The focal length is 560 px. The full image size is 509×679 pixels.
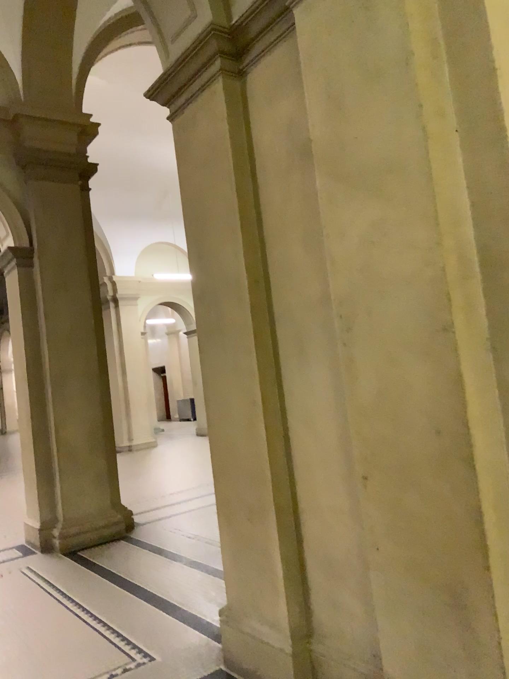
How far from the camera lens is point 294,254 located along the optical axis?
2.59m

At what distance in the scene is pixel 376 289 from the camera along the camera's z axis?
2.09m

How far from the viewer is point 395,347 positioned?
2.03m

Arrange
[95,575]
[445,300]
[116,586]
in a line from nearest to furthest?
[445,300]
[116,586]
[95,575]

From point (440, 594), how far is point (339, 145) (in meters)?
1.67

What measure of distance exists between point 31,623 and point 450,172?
377 centimetres

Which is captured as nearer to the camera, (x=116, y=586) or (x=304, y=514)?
(x=304, y=514)

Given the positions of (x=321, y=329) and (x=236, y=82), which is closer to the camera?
(x=321, y=329)

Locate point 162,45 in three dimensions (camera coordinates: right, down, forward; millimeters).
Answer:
(-522, -1636, 3211)

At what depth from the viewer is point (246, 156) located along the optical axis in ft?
9.17

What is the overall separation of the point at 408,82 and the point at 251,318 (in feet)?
4.14

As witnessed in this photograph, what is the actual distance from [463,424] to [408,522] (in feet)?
1.45

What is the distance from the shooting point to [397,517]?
6.74 ft

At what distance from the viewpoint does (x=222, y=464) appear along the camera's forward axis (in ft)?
9.73

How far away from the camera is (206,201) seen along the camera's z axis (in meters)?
2.97

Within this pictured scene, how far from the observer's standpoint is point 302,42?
234cm

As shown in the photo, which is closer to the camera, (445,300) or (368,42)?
(445,300)

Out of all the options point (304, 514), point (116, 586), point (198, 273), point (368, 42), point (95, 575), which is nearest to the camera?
point (368, 42)

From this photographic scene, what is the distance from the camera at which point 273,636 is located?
2.68m

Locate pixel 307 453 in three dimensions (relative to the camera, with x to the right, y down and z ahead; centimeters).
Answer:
(25, 56, 258)

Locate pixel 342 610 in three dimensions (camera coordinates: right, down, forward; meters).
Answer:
(0.38, 1.20, 2.44)

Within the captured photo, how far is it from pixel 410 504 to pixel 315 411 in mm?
635

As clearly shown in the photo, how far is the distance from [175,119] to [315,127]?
1245mm
